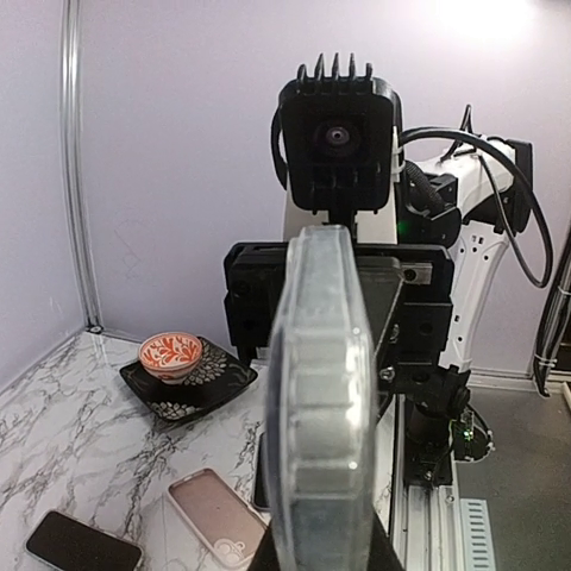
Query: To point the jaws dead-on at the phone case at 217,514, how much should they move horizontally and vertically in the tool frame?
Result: Left by 13.1 cm, down by 34.3 cm.
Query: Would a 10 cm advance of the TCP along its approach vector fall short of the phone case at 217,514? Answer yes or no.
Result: Yes.
